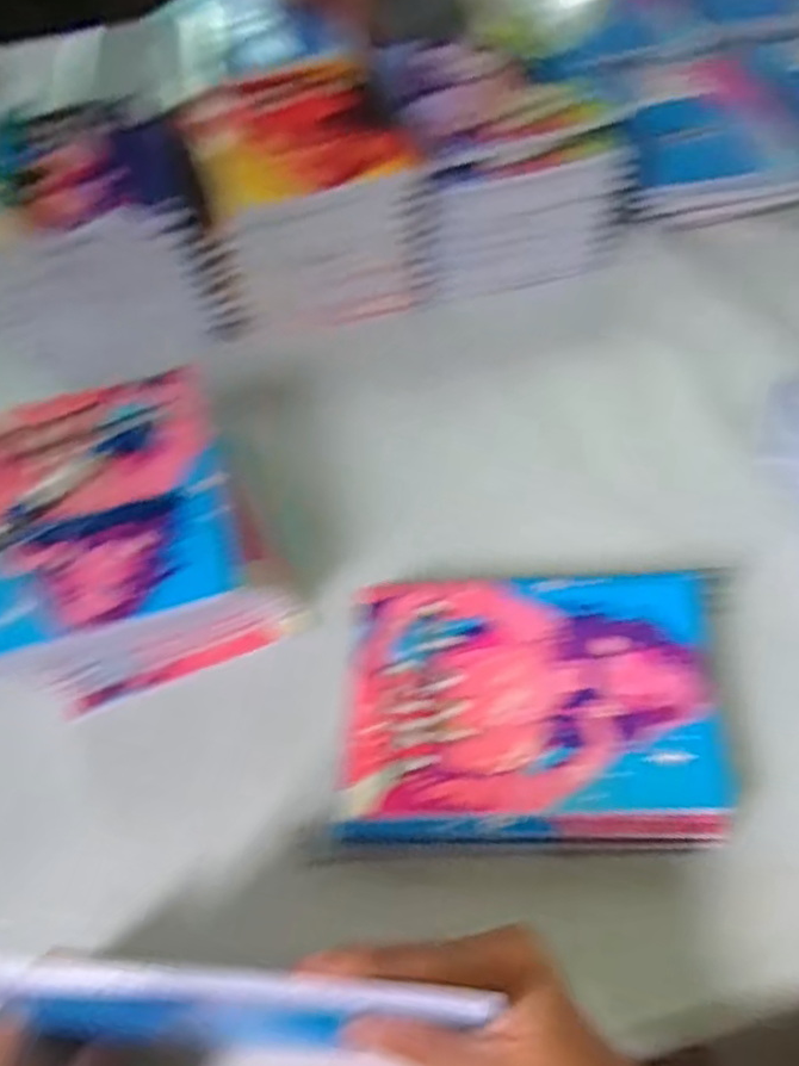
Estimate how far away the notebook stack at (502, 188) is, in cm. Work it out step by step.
Endpoints: (465, 41), (465, 301)
Actual span ≈ 22.5 cm
Apparent span = 301 − 41 = 260 px
Focal length ≈ 820 px
Distance = focal length × actual span ÷ apparent span = 820 × 22.5 ÷ 260 = 71.0 cm
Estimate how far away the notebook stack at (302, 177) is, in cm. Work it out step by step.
Endpoints: (278, 67), (351, 323)
Actual span ≈ 22.4 cm
Apparent span = √((351 − 278)² + (323 − 67)²) = 266 px
Distance = focal length × actual span ÷ apparent span = 820 × 22.4 ÷ 266 = 69.1 cm
